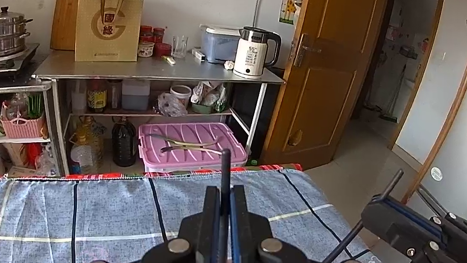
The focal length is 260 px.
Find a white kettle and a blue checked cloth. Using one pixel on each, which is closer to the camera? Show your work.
White kettle: pixel (253, 42), depth ≈ 117.9 cm
Blue checked cloth: pixel (24, 255), depth ≈ 29.9 cm
Depths: 29.9 < 117.9
Answer: blue checked cloth
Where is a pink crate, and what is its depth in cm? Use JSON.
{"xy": [175, 160], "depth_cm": 122.7}
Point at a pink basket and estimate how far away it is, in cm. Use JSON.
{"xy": [18, 127], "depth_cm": 90.6}
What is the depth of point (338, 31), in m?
1.357
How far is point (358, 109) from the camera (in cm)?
307.8
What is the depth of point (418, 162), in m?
2.246
